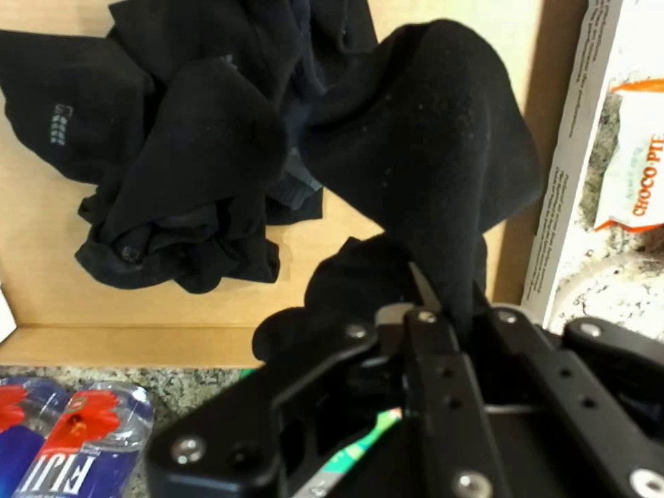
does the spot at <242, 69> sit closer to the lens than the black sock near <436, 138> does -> No
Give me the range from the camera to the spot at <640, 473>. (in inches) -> 2.8 inches
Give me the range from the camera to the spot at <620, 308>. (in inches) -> 15.1 inches
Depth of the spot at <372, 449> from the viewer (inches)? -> 3.5 inches
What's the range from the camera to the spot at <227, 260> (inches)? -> 12.5 inches
